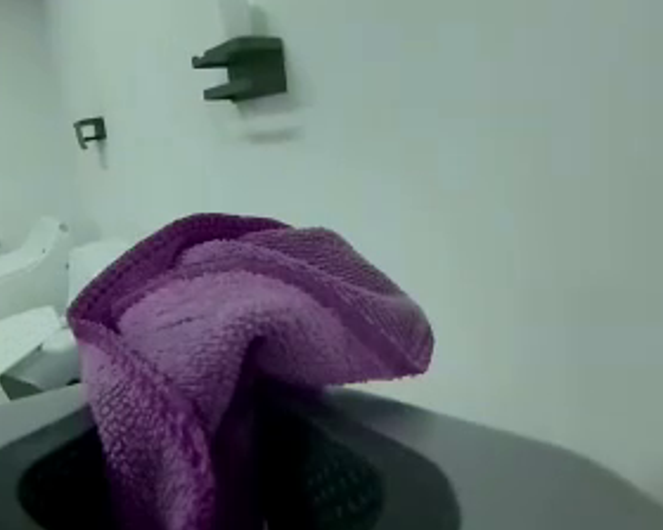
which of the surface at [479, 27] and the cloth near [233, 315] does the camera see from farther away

The surface at [479, 27].

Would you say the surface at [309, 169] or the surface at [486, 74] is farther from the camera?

The surface at [309, 169].

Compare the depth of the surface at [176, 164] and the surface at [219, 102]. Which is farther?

The surface at [176, 164].

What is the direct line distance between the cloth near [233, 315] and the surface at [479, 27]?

Around 0.453 meters.

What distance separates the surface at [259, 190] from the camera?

Around 0.726 meters.

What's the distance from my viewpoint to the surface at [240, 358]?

Around 0.085 meters.

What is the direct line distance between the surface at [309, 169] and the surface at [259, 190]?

Around 0.153 meters.

